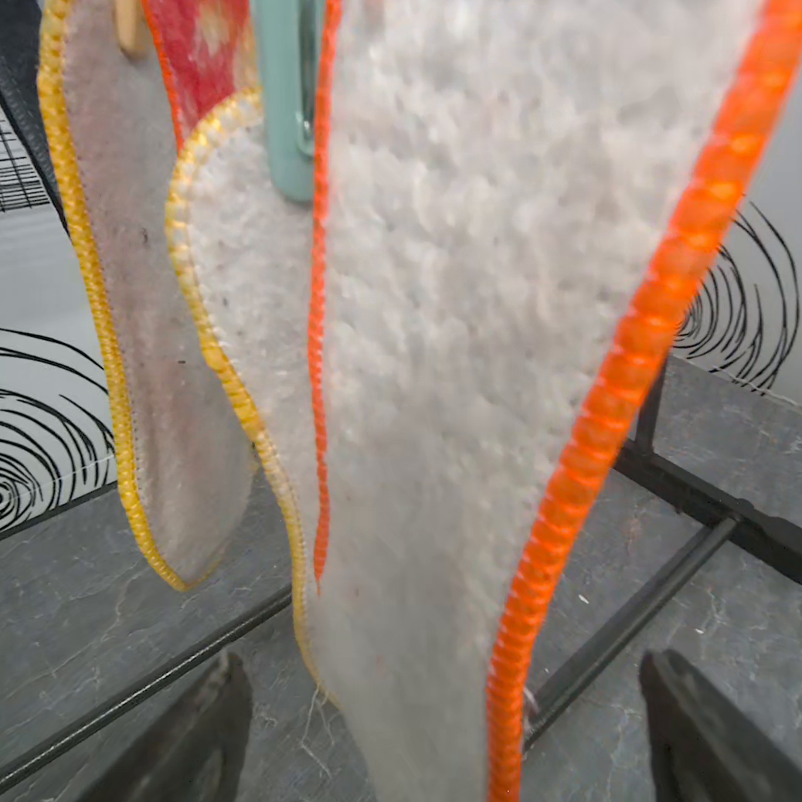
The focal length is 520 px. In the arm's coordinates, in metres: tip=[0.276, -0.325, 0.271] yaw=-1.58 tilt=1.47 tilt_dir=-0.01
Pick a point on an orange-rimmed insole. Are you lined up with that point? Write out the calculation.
Orange-rimmed insole: at (472, 273)
Where the gripper would land, going straight down: below the picture
Error right in the picture: about 0.007 m
Error up in the picture: about 0.013 m
Picture right, in the arm's axes = (cos(yaw), sin(yaw)) = (cos(-1.58), sin(-1.58)) = (-0.009, -1.000)
Picture up, in the arm's axes = (-sin(yaw), cos(yaw)) = (1.000, -0.009)
Move = error right * picture right + error up * picture up = 0.007 * (-0.009, -1.000) + 0.013 * (1.000, -0.009) = (0.013, -0.007) m
Target = tip + move = (0.276, -0.325) + (0.013, -0.007) = (0.289, -0.332) m
Length of the move = sqrt(0.013^2 + (-0.007)^2) = 0.015 m
Lined up (within 0.02 m)? 0.015 < 0.02, so yes
